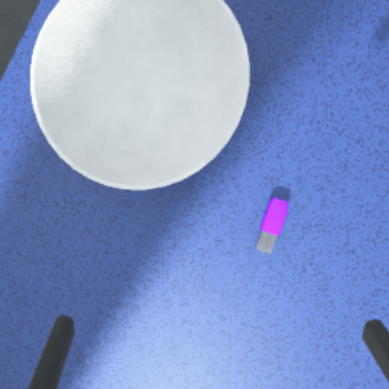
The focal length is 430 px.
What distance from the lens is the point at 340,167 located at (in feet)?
1.054

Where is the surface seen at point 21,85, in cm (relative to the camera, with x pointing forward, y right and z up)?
(34.1, -14.0, 8.9)

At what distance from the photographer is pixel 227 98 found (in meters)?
0.304

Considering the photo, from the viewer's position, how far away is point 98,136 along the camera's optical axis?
32.4 cm

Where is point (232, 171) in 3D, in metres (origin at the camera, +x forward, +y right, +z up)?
(0.328, 0.029, 0.018)

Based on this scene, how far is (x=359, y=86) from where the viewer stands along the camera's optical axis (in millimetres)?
318

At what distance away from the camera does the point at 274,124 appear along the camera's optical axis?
32.4 cm

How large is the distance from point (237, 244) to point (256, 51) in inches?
5.78

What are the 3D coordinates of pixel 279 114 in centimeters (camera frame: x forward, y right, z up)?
(32.4, 6.4, 6.0)

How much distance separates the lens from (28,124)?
1.121ft

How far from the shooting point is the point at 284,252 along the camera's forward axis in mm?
327

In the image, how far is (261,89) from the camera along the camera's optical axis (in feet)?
1.065

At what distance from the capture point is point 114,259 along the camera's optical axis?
1.111ft

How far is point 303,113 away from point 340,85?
0.033 m
